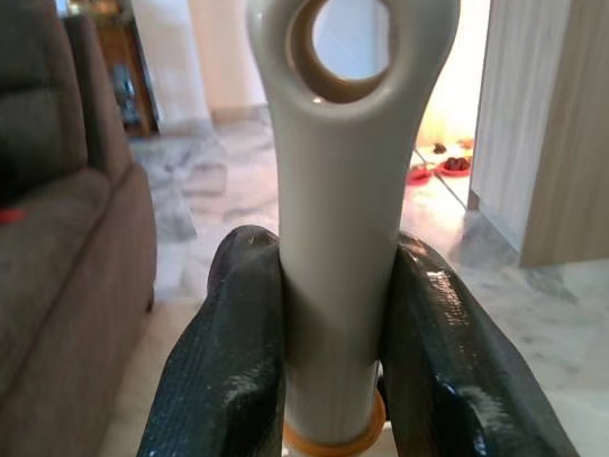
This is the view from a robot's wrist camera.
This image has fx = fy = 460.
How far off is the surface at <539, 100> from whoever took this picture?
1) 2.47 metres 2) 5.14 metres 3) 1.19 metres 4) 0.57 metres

3

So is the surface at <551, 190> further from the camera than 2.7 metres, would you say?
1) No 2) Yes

1

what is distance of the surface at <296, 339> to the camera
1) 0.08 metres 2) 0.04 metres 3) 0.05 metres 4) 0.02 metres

1

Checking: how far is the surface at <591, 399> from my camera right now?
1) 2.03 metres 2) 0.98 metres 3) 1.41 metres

2

